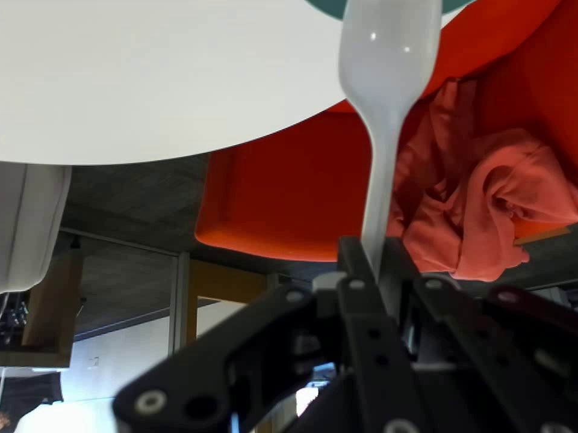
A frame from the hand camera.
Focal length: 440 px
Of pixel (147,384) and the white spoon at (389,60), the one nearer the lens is pixel (147,384).
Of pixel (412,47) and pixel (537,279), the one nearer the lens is pixel (412,47).
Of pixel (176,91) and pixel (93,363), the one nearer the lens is pixel (176,91).
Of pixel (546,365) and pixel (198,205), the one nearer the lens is pixel (546,365).
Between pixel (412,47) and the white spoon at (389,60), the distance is 10 mm.
